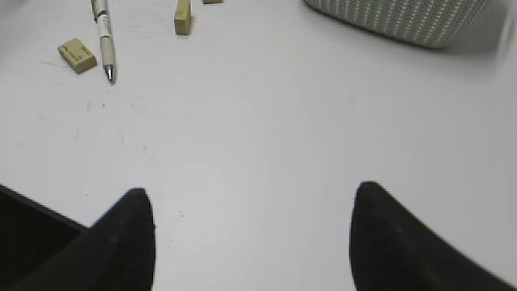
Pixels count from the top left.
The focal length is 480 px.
* **end effector to the yellow eraser seen at (76, 54) axial:** 13.3 inches
* **the small olive-tan eraser seen at (182, 17) lateral side:** Left
* **lateral gap to the yellow eraser seen at (76, 54):** Left: 6.3 inches
